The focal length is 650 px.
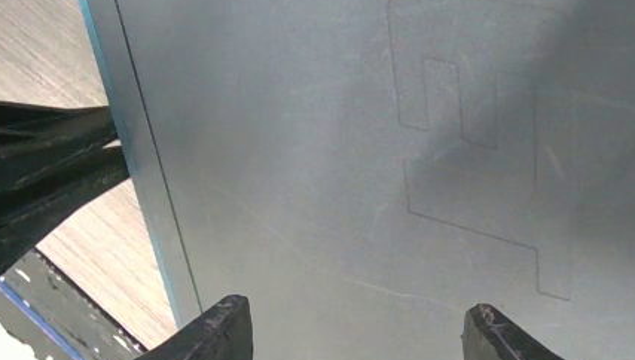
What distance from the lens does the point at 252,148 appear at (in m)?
0.214

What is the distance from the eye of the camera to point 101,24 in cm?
23.3

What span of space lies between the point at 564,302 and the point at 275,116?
102mm

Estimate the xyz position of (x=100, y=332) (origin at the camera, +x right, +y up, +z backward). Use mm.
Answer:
(-138, -98, -416)

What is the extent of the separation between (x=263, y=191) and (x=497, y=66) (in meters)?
0.093

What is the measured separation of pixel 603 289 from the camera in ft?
0.527

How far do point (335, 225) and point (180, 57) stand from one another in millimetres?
75

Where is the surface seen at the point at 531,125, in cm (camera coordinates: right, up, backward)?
(5.3, 1.3, -15.7)

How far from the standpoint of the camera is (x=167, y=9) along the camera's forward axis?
0.213 meters

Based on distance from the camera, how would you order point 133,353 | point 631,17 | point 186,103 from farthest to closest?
point 133,353 → point 186,103 → point 631,17

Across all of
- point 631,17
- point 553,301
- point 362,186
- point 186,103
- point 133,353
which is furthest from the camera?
point 133,353

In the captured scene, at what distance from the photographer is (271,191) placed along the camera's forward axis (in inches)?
8.55

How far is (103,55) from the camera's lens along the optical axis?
0.239 m

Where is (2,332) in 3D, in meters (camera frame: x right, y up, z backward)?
(-0.237, -0.116, -0.495)

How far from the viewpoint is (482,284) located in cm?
18.2

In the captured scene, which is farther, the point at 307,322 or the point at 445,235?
the point at 307,322

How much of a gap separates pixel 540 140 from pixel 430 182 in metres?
0.035

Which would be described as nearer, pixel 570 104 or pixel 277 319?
pixel 570 104

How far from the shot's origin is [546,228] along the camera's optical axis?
16.4 centimetres

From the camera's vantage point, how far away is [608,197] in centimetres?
15.1

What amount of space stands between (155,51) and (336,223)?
0.084 metres

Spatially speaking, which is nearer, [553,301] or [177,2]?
[553,301]

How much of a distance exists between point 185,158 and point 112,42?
47 mm
